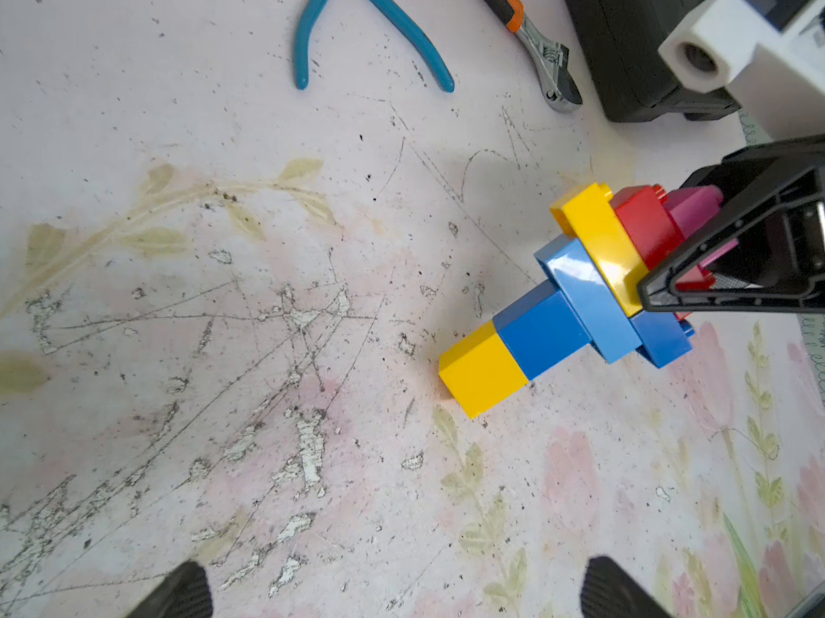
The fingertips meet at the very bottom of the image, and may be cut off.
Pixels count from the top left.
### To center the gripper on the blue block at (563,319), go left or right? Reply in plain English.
For alignment with the blue block at (563,319), the direction of travel is right.

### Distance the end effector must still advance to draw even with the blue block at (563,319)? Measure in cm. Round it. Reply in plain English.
The blue block at (563,319) lies ahead of the gripper tips, along the gripper axis, by 14 cm.

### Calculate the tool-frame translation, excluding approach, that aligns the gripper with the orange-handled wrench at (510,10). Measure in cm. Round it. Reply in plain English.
Aligning the claw with the orange-handled wrench at (510,10) in gripper coordinates takes 9 cm right and 14 cm up.

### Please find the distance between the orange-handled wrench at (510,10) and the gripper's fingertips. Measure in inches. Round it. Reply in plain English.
Measured at the fingertips, my distance to the orange-handled wrench at (510,10) is 16 in.

